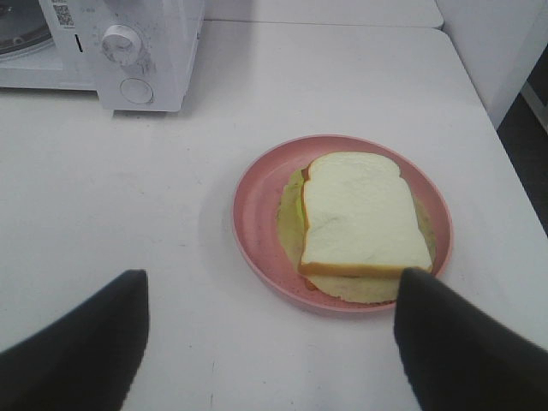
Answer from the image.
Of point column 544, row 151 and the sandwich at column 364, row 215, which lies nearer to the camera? sandwich at column 364, row 215
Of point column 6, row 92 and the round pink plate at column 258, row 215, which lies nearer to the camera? round pink plate at column 258, row 215
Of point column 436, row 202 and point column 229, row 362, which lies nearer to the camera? point column 229, row 362
